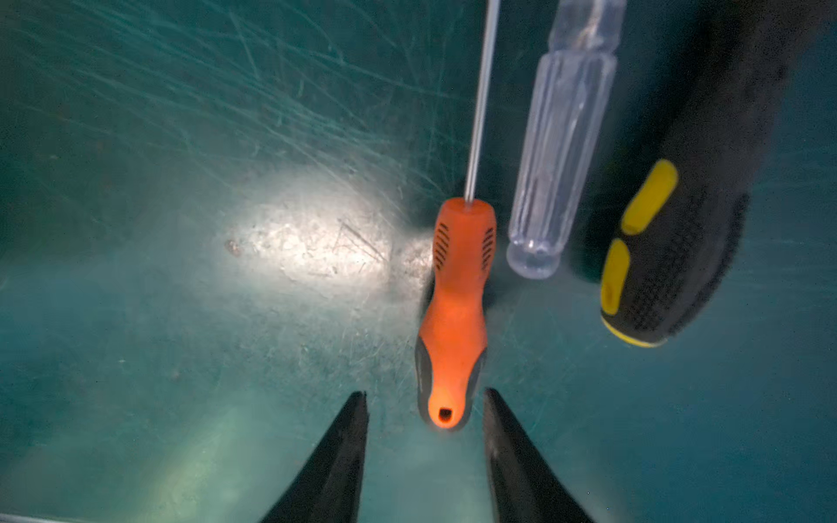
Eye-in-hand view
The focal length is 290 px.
- In 'from the camera, the orange screwdriver at x=451, y=344 is on the ___ of the black-and-yellow screwdriver at x=678, y=231', which option is correct, right or left?
= left
- If you push the black-and-yellow screwdriver at x=678, y=231 toward the centre of the photo, on which side of it are you, right or left?
= right
- Plotting raw top-origin pixel (x, y) centers on a standard y-up chart, which point sits nearer the chart's top, the orange screwdriver at x=451, y=344 or the black-and-yellow screwdriver at x=678, y=231?
= the orange screwdriver
